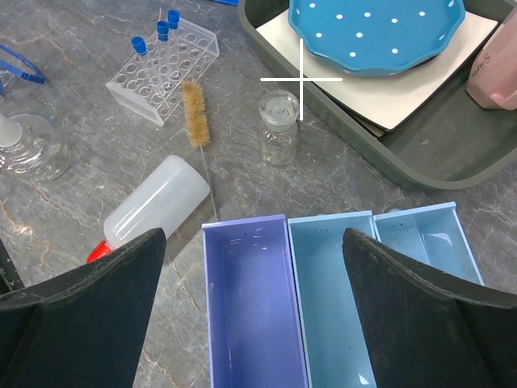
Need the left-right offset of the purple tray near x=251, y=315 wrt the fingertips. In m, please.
The off-center distance of the purple tray near x=251, y=315 from the gripper centerline is 0.004 meters left.

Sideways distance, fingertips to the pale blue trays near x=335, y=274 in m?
The horizontal offset in the image from the tool tip to the pale blue trays near x=335, y=274 is 0.084 meters right.

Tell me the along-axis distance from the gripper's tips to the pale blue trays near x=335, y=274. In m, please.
Ignoring sideways offset, the pale blue trays near x=335, y=274 are ahead of the fingertips along the approach axis by 0.067 meters.

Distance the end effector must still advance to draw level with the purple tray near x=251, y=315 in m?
Looking down the gripper's axis, the fingertips are behind the purple tray near x=251, y=315 by 0.032 meters.

